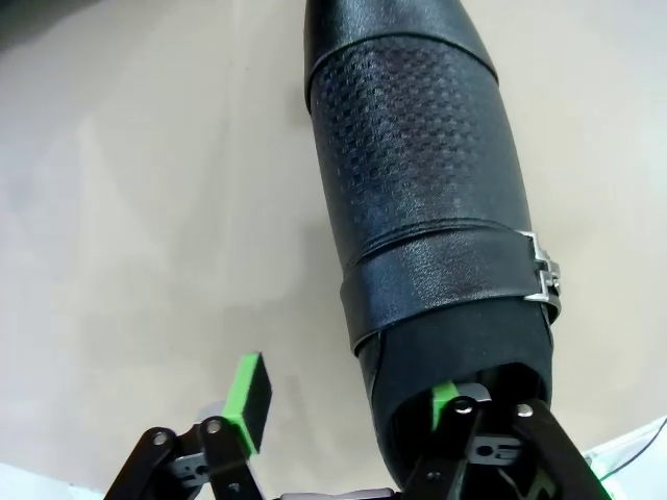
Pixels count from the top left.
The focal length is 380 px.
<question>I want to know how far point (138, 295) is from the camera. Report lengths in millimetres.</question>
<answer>195 millimetres</answer>
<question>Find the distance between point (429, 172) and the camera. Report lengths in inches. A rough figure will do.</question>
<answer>4 inches</answer>
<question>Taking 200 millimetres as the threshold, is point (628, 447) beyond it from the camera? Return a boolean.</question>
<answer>true</answer>
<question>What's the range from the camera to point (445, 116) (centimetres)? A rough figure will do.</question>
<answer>12 centimetres</answer>
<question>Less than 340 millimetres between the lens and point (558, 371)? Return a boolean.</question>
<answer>true</answer>
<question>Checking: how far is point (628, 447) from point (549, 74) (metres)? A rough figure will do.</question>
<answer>0.58 metres</answer>
